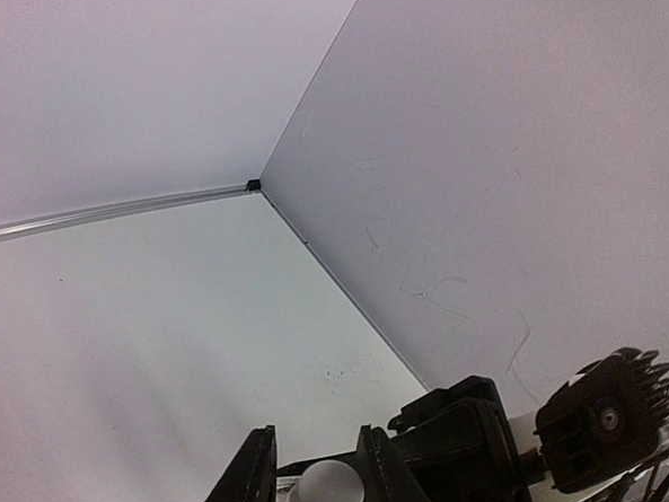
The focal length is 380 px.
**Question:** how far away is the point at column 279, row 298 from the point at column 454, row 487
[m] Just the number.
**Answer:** 0.539

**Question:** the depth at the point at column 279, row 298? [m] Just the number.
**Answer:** 0.654

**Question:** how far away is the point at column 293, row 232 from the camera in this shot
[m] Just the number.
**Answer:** 0.798

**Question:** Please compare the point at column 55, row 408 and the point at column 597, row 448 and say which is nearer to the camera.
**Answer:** point at column 597, row 448

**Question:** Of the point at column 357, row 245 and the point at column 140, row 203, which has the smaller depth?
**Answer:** point at column 140, row 203

